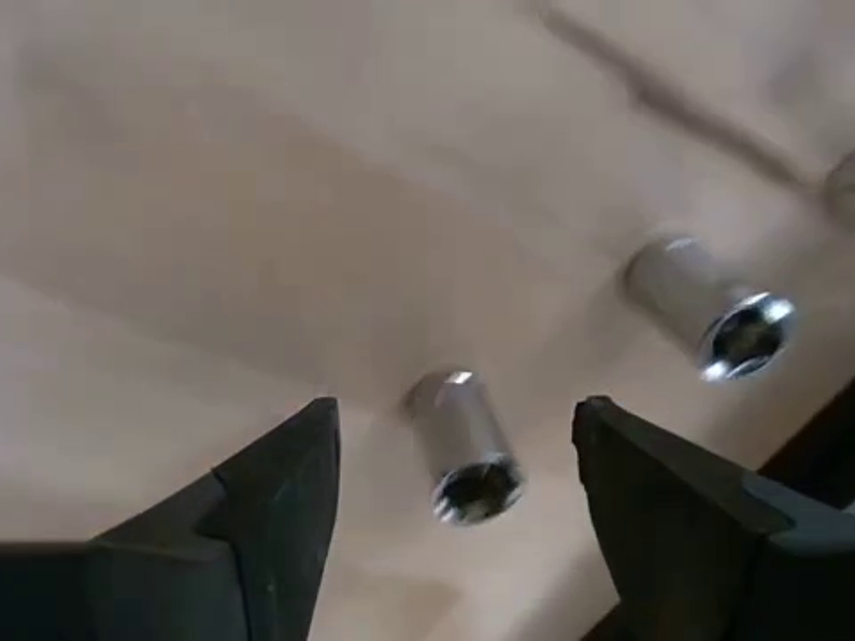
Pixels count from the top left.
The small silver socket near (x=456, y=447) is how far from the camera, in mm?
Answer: 110 millimeters
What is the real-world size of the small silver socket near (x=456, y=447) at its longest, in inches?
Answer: 1.2 inches
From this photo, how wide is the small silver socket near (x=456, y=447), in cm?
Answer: 1.6 centimeters
